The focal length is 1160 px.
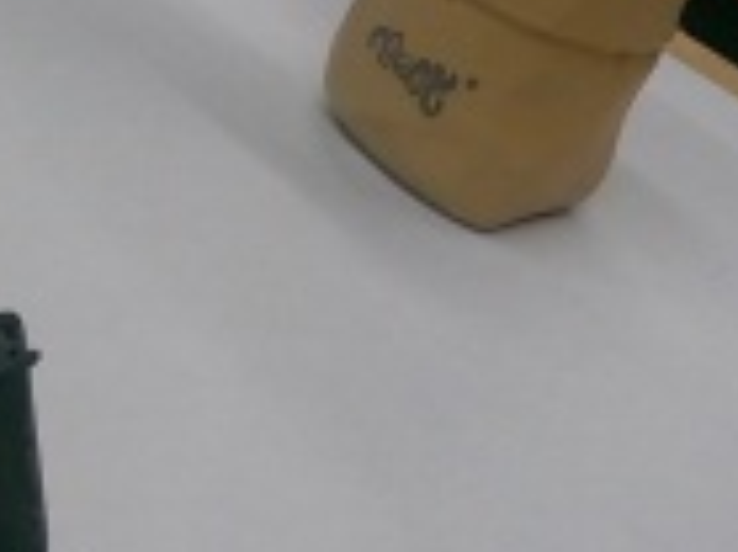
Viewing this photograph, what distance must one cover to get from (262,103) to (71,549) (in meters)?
0.173

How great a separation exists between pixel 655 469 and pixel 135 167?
143 mm

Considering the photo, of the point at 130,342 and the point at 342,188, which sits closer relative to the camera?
the point at 130,342

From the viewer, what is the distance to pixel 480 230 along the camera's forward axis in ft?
1.024

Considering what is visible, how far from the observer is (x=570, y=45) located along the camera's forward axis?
0.281 m

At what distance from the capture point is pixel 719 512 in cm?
24.4

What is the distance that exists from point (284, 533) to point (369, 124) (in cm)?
14.2

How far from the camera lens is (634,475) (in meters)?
0.247

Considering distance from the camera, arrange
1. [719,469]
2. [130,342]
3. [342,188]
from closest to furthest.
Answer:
[130,342], [719,469], [342,188]

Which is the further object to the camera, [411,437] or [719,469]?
[719,469]

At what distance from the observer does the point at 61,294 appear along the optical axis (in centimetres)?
23.9

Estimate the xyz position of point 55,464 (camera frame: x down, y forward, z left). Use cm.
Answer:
(3.2, 20.3, 5.3)

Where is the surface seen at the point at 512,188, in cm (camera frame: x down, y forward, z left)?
(-2.3, 30.3, -3.8)

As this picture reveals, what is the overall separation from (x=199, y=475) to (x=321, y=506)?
0.075 ft

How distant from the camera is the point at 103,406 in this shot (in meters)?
0.218

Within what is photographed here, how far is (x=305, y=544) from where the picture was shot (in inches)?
8.04

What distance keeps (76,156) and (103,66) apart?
4.9cm

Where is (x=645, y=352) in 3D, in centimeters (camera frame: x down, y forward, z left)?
(2.0, 28.8, -7.0)

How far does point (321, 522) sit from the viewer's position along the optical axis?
20.9 cm

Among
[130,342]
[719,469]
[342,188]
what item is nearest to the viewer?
[130,342]

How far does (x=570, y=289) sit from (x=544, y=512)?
88 mm

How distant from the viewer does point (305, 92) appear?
13.68 inches
